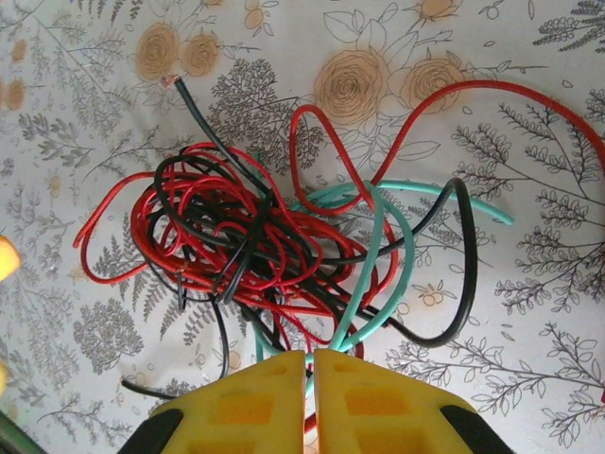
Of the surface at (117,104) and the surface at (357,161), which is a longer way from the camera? surface at (117,104)
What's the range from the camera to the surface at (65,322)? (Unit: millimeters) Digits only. 287
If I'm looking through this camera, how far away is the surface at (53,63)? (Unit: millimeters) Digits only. 303
